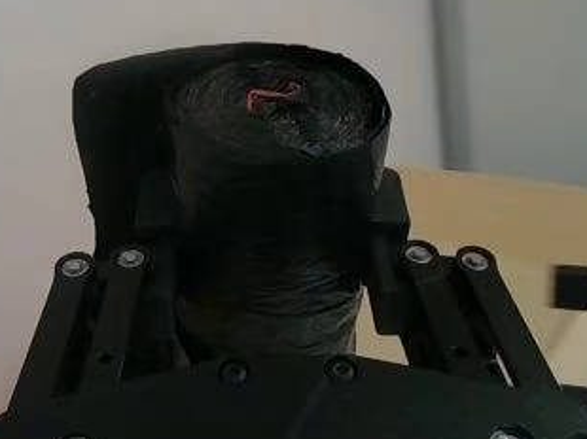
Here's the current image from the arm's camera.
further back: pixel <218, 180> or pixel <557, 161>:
Pixel <557, 161>.
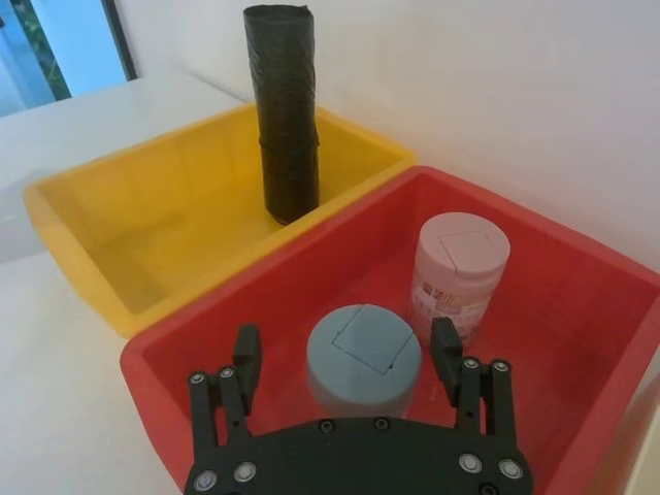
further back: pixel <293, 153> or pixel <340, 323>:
Pixel <293, 153>.
